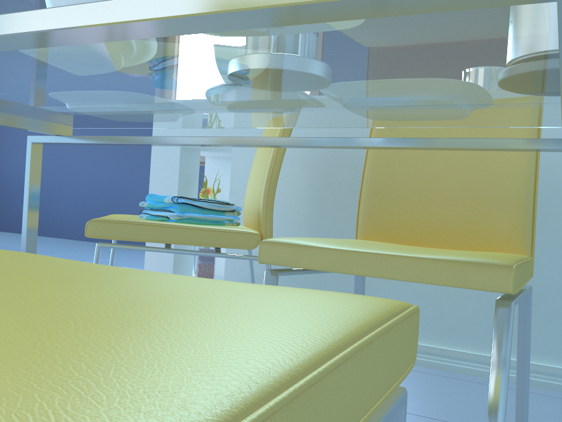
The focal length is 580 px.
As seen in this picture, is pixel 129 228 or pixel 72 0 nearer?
pixel 72 0

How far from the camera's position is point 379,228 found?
4.06 ft

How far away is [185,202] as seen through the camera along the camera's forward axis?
135cm

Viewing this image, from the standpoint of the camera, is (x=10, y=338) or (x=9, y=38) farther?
(x=9, y=38)

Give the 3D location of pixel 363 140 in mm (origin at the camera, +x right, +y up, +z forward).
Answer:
(133, 113, 938)

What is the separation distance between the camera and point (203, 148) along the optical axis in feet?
6.80

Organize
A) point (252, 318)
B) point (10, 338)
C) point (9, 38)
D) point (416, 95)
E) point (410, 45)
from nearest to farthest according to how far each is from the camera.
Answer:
1. point (10, 338)
2. point (252, 318)
3. point (9, 38)
4. point (410, 45)
5. point (416, 95)

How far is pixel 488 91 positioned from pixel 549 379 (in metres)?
1.14

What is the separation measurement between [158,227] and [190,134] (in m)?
0.83

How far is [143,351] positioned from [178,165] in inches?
74.7

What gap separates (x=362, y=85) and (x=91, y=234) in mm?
791

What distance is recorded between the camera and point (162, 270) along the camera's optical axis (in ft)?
6.85

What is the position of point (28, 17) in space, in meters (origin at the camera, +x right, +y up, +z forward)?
(-0.17, 0.13, 0.38)

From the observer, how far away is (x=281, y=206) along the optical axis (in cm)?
188

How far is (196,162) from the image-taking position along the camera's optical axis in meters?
2.16

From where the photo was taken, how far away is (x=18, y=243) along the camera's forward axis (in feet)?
15.1

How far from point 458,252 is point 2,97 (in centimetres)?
77

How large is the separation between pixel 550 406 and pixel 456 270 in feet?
2.69

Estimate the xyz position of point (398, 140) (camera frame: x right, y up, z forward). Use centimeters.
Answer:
(18, 11, 91)

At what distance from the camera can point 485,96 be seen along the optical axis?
0.68 m

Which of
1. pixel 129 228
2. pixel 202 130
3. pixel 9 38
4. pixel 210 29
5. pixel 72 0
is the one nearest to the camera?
pixel 210 29

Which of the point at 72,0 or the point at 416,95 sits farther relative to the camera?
the point at 416,95

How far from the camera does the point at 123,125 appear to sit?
3.87 ft
